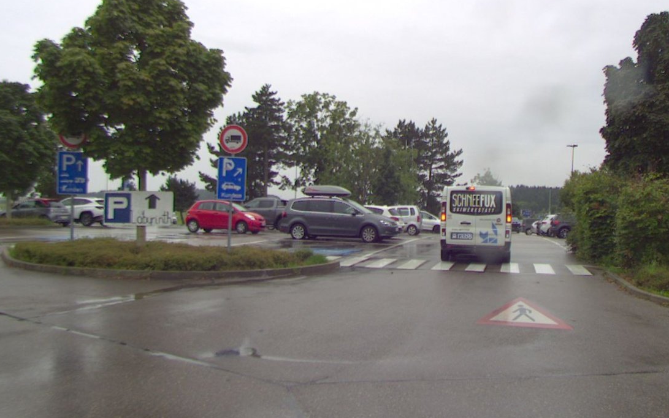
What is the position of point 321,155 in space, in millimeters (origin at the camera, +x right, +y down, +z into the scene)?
(-1422, -5592, 65973)

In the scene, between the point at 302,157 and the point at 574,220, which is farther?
the point at 302,157

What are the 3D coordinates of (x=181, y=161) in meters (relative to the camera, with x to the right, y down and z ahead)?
(-3.36, -1.01, 13.66)

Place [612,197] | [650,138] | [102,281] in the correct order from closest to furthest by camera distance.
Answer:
[102,281], [612,197], [650,138]

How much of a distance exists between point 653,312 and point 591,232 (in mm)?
8534

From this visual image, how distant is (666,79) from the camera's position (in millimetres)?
17401

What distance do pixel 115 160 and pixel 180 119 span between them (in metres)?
1.59

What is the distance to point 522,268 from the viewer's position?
1381 cm

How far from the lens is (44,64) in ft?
40.6

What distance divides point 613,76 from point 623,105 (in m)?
1.77

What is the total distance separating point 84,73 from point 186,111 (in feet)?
7.58

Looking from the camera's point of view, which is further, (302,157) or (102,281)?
(302,157)

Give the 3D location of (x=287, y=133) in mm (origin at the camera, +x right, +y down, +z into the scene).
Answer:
(-5243, -8166, 68755)

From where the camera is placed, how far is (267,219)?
33.8m

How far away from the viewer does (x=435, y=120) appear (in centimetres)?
6983

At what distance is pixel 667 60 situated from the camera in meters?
17.3

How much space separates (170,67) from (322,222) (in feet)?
41.1

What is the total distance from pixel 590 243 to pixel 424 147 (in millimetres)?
50374

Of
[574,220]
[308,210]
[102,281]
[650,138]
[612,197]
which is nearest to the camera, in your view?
[102,281]

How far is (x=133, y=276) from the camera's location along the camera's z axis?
11.5 meters

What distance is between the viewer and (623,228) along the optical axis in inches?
477

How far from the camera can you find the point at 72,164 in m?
13.5
